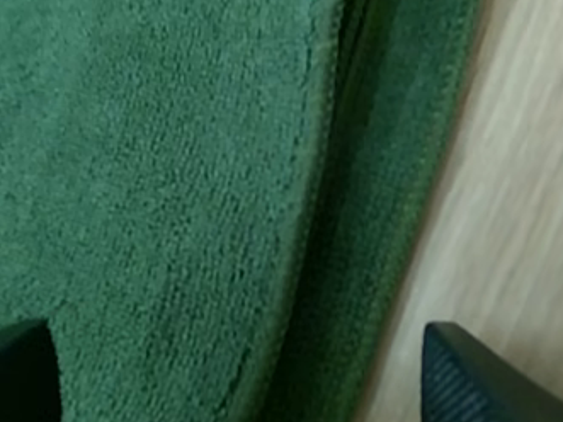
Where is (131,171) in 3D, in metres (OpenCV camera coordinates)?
(-0.035, -0.010, 0.159)

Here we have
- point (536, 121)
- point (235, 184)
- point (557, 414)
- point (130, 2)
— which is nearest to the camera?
point (557, 414)

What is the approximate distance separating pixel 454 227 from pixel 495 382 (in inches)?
1.75

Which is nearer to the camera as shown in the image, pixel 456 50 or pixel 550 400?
pixel 550 400

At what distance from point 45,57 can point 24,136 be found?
23 mm

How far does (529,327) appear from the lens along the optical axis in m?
0.117

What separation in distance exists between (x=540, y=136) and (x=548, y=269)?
0.99 inches

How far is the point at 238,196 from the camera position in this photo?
14.5cm

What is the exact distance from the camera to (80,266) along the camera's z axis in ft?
0.529

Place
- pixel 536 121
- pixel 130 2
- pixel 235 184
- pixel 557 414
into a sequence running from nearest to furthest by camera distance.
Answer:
1. pixel 557 414
2. pixel 536 121
3. pixel 235 184
4. pixel 130 2

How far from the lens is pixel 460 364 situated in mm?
95

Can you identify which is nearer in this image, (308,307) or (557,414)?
(557,414)

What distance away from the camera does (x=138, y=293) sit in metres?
0.150

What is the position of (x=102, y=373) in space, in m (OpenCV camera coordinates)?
(-0.039, 0.035, 0.149)

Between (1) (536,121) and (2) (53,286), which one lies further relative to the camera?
(2) (53,286)

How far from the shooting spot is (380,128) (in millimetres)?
140

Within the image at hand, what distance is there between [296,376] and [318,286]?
19 millimetres

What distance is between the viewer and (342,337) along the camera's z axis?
136 mm

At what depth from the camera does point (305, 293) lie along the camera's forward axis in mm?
142

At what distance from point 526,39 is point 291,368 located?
0.083 meters

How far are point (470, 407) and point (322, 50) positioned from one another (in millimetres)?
80

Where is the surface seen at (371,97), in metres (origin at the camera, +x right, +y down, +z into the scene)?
(0.020, -0.025, 0.142)

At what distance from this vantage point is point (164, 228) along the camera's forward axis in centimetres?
15.1
